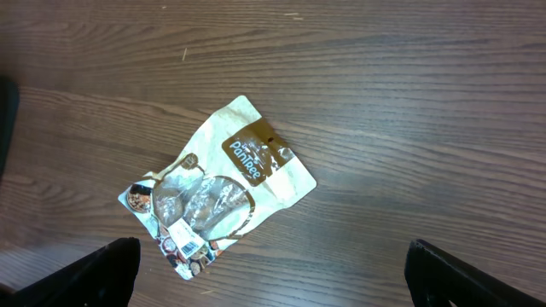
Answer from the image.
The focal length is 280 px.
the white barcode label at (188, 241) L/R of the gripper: Left.
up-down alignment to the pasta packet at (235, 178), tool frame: Down 0.10 meters.
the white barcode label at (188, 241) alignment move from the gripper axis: Left 0.11 meters; down 0.19 meters.
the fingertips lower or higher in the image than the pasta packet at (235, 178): Lower.
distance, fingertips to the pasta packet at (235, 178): 0.26 meters.
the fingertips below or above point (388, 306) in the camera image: Above.
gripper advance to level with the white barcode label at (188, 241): 0.21 meters.
